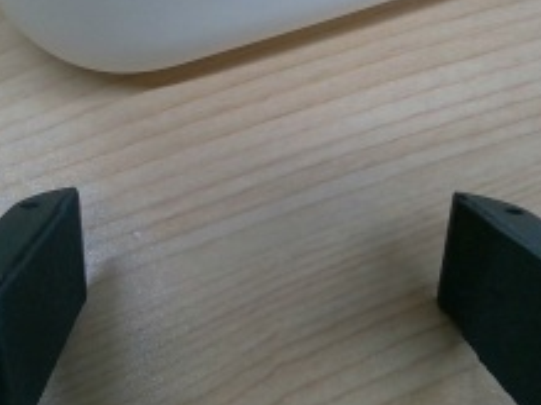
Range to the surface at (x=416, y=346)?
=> 10.7 cm
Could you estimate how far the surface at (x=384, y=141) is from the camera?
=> 12.9 cm
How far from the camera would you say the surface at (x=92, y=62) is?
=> 11.7 cm
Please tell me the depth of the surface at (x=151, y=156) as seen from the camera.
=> 12.0 cm
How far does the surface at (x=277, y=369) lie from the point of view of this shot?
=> 10.2 cm
